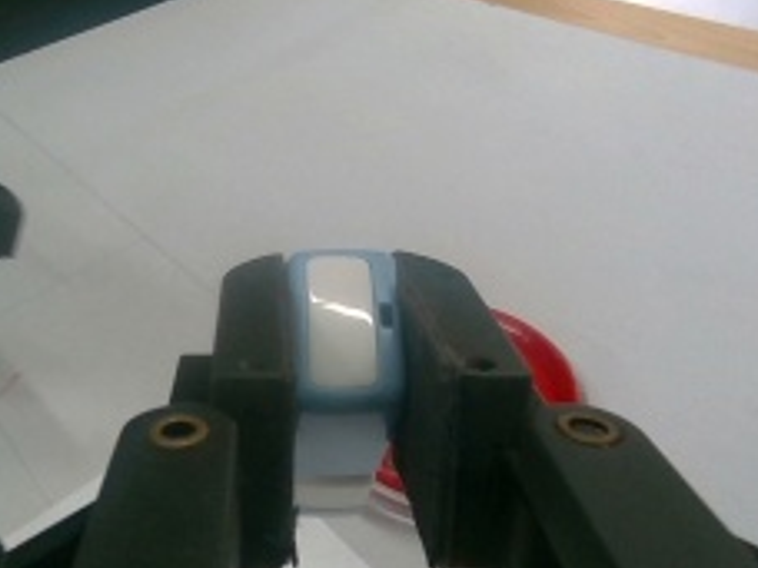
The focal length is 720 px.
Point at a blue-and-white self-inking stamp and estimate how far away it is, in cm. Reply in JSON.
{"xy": [340, 280], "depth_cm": 9.6}
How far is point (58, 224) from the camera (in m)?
0.334
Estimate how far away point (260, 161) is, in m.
0.356
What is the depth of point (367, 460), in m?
0.095
